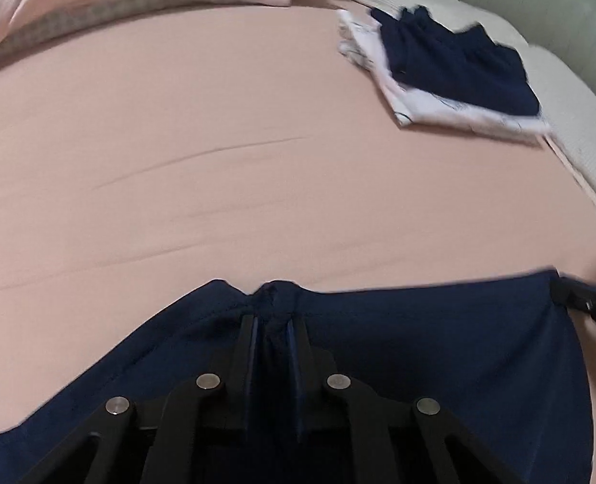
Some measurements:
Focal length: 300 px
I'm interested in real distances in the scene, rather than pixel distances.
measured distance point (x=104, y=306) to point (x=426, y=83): 0.277 meters
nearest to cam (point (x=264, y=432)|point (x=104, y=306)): point (x=264, y=432)
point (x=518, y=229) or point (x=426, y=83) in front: point (x=518, y=229)
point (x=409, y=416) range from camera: 0.065 meters
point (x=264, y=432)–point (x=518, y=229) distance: 0.215 meters
